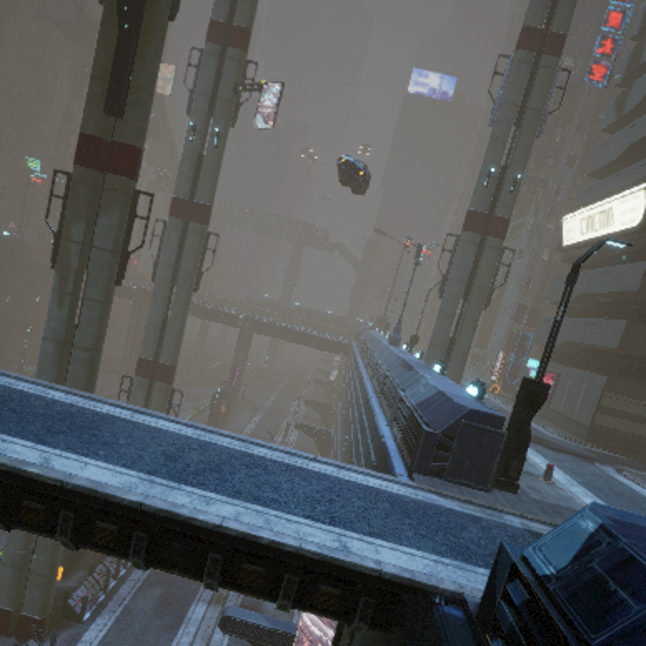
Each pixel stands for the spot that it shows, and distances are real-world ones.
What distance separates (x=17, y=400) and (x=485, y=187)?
970 inches

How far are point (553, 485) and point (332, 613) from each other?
10.0 metres

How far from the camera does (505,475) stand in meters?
14.0

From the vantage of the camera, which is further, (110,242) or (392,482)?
(110,242)

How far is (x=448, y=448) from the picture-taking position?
13552mm

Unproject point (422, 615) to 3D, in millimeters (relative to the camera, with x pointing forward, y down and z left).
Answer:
(7815, 4508, -1509)

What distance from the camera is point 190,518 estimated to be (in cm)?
768

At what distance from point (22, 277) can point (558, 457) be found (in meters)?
60.7

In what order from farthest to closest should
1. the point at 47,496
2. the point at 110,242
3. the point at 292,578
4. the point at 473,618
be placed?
1. the point at 110,242
2. the point at 47,496
3. the point at 292,578
4. the point at 473,618

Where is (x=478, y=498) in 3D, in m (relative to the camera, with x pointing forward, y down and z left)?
(12.71, 4.31, -3.74)

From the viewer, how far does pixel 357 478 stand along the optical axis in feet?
38.5

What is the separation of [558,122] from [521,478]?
4974 cm

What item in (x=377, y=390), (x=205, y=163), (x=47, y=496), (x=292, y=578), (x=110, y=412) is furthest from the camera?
(x=205, y=163)

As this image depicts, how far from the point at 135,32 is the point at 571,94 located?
50.0m

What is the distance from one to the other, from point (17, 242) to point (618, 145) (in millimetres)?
58719

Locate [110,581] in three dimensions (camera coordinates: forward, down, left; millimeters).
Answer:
(24111, 12634, 10319)

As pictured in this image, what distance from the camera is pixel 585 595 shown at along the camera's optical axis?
204 inches

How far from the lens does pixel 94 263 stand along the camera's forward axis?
18610 mm

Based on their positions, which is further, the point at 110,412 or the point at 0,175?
the point at 0,175

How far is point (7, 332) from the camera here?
2335 inches

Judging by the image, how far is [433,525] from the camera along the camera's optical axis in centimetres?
1010

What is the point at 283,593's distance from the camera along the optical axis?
28.0ft

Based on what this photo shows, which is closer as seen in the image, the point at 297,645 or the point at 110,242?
the point at 297,645
